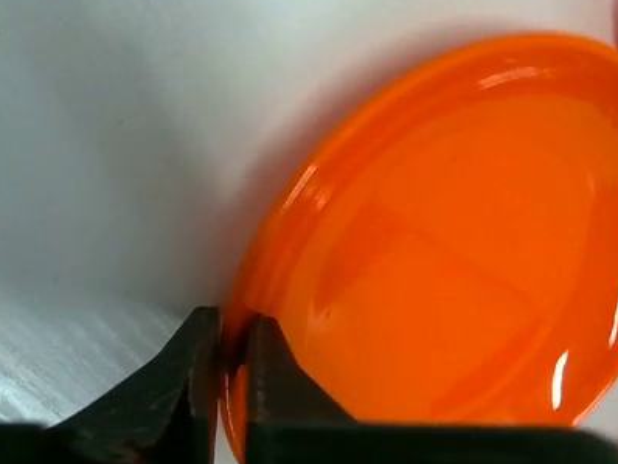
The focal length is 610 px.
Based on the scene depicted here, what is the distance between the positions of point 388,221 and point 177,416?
0.086 meters

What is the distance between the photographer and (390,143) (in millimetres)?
145

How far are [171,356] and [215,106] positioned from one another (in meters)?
0.054

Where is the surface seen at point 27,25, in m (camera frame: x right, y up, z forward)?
(-0.051, 0.037, 0.107)

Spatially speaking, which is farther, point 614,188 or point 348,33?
point 614,188

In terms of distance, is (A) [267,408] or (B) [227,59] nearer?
(A) [267,408]

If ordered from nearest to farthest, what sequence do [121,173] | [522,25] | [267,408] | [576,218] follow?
[267,408] → [121,173] → [522,25] → [576,218]

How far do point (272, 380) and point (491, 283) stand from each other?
0.100 m

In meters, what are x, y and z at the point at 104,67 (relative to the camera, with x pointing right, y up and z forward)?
(-0.040, 0.032, 0.116)

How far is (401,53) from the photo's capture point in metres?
0.144

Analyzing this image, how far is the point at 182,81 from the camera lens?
12.4 cm

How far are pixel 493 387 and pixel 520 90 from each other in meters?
0.093

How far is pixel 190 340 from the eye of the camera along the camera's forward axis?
0.386 ft

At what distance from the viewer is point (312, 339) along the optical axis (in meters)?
0.157

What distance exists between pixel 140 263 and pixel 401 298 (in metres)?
0.070

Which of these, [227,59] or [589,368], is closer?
[227,59]

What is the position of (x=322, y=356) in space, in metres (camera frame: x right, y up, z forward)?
(0.003, -0.033, 0.160)

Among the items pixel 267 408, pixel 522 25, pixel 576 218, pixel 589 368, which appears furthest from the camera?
pixel 589 368

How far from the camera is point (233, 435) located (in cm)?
15.1

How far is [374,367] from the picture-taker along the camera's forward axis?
171mm

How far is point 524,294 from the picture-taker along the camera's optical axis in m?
0.186

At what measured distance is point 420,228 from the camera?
159 mm
